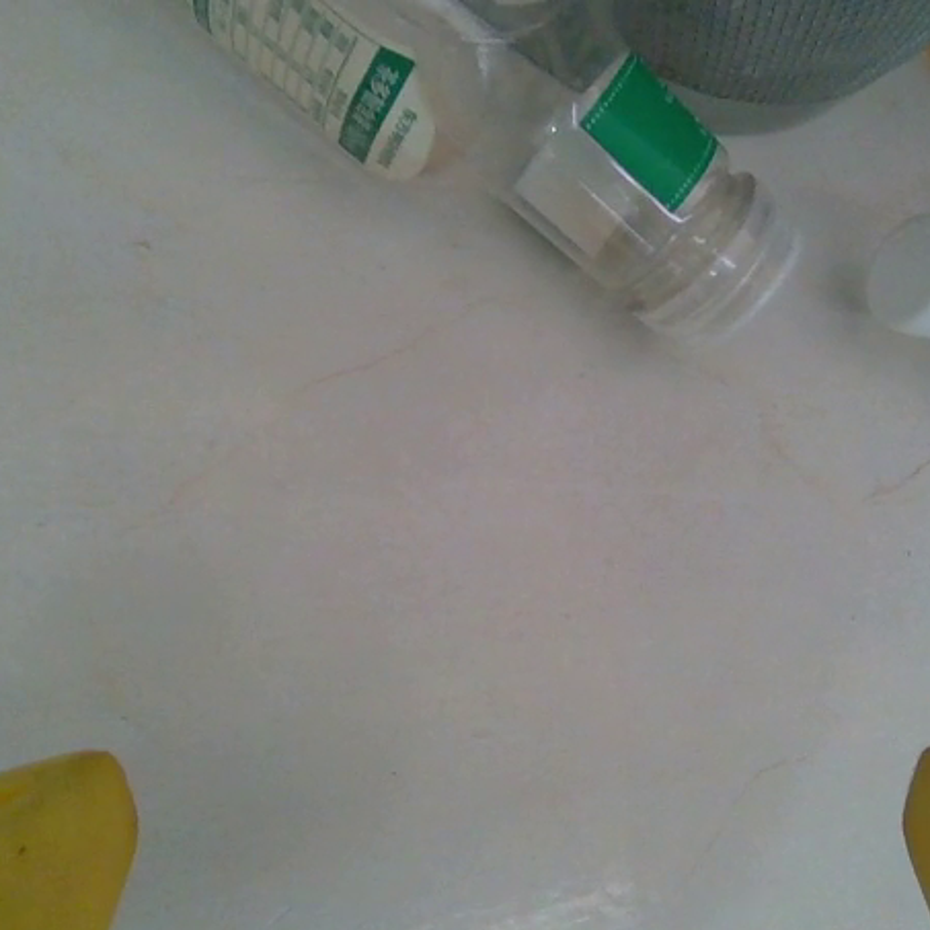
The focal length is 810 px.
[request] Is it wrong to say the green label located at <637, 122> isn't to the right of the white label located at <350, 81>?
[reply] yes
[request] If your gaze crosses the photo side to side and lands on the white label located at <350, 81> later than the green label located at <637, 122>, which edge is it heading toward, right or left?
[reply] left
